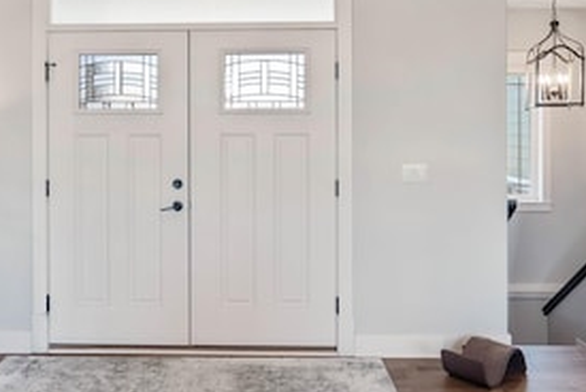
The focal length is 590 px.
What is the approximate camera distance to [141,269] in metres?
3.73

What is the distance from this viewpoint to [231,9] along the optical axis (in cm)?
360

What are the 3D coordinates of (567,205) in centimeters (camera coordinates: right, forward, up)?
(295, 650, -7)

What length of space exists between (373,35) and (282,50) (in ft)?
1.90

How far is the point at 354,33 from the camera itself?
3577 millimetres

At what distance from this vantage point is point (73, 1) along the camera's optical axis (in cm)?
358

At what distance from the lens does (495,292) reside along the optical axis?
3.79m

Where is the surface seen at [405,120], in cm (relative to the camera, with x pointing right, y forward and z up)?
(70, 367, 49)

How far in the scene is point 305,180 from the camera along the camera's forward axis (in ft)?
12.1

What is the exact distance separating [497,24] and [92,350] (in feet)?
10.7

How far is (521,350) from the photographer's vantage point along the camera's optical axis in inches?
144

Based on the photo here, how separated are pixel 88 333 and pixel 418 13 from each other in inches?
114

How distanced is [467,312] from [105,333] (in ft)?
7.49

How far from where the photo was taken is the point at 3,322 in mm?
3772

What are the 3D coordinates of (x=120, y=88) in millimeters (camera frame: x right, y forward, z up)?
(-1092, 3589, 687)

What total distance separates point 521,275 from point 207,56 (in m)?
4.56

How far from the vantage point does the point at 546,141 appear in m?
6.45

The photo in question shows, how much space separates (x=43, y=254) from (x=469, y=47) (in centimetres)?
298
